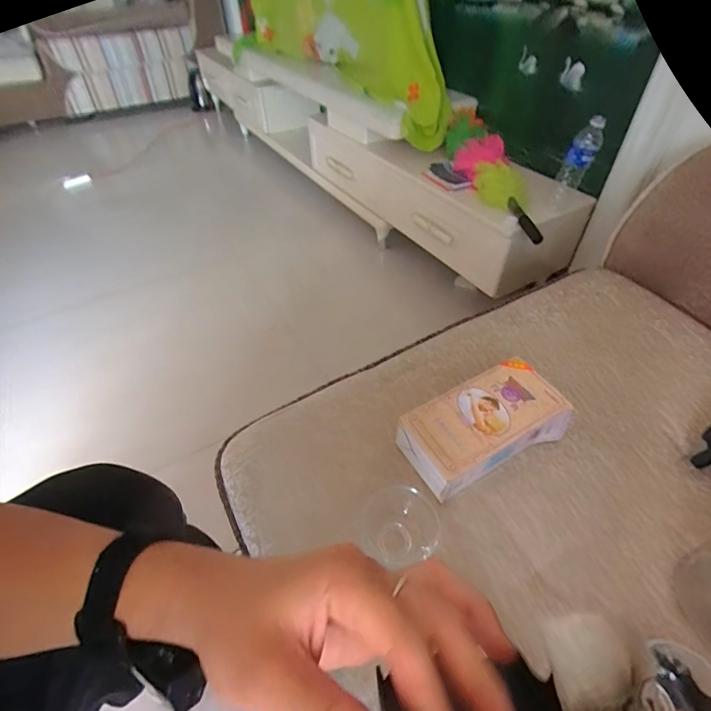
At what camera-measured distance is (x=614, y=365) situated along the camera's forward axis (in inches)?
24.68

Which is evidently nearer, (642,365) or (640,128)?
(642,365)

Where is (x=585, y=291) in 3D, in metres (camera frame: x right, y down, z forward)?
(0.403, -0.113, 0.723)

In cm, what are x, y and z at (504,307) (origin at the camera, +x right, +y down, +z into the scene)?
(26.1, -8.4, 72.1)

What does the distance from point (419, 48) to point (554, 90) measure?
0.448 metres

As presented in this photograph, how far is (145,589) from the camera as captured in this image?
226mm

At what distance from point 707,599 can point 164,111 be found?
295.2 cm

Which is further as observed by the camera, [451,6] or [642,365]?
[451,6]

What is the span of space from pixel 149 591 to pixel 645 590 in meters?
0.462

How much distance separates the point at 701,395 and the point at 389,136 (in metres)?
1.095

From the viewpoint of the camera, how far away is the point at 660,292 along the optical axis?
721 millimetres

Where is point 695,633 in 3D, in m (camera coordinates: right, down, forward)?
(0.324, 0.265, 0.394)

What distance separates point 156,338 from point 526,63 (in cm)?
157.8

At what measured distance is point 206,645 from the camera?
19.2cm

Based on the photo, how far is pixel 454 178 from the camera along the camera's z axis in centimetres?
116.6

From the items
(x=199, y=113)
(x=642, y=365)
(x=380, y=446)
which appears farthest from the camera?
(x=199, y=113)

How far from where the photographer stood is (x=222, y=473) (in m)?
0.520

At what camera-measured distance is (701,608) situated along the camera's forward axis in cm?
40.7

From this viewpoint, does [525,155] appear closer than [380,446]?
No

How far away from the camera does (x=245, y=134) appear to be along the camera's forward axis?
7.025 feet

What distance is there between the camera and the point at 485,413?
1.607 feet

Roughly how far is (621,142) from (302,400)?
1.005m

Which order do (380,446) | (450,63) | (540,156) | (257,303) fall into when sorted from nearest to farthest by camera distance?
(380,446)
(540,156)
(450,63)
(257,303)
